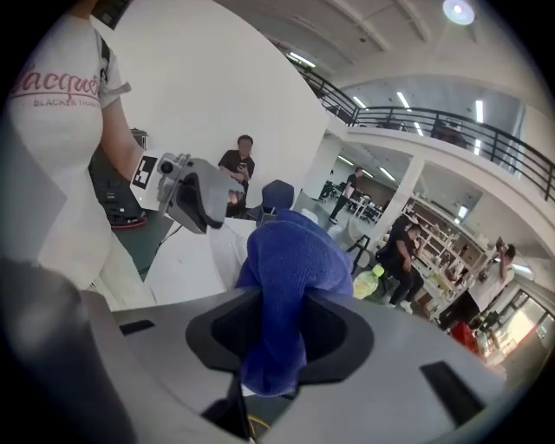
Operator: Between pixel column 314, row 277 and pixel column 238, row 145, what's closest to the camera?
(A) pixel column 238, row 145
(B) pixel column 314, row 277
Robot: B
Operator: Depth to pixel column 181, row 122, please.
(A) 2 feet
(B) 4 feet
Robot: B
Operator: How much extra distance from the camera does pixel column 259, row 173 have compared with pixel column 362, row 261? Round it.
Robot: 2 feet
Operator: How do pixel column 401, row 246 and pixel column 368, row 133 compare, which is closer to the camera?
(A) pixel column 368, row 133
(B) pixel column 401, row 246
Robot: B
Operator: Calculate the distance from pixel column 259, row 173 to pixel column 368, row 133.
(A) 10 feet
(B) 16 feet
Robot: A
